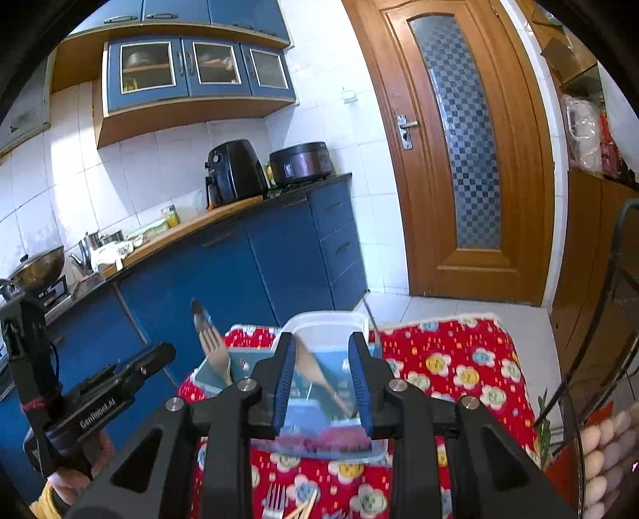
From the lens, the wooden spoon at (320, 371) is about 9 in away.
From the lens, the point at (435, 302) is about 53 in away.
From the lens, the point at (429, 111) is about 35 in away.
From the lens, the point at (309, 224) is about 43 in away.
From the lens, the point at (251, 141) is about 53 in away.
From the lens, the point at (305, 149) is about 43 in away.
